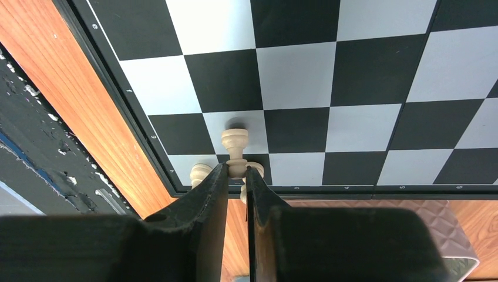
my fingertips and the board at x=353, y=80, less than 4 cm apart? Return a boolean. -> False
